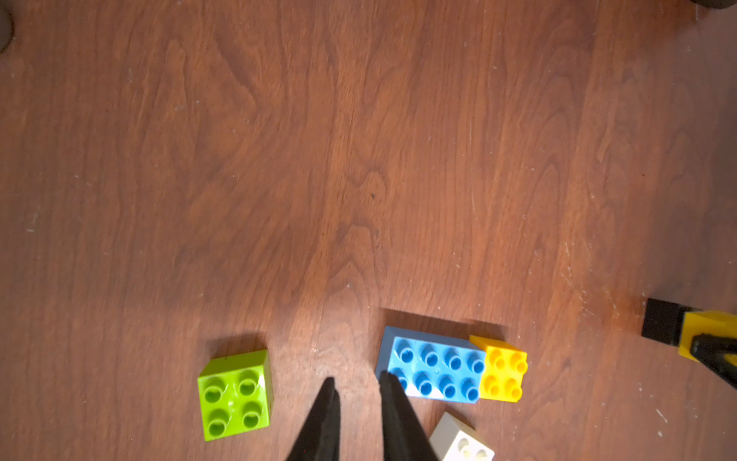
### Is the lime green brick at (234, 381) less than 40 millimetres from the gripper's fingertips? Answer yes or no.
no

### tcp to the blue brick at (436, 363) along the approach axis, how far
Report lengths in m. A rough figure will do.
0.04 metres

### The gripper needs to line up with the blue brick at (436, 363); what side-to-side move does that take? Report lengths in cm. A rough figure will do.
4 centimetres right

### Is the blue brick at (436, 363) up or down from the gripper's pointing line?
down

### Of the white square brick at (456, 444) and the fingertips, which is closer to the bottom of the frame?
the white square brick at (456, 444)

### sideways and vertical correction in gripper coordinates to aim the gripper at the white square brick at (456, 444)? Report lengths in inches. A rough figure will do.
2 inches right / 4 inches down

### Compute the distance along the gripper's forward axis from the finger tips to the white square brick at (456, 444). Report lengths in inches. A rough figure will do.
1 inch

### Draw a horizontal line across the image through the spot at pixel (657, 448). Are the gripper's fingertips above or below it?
above

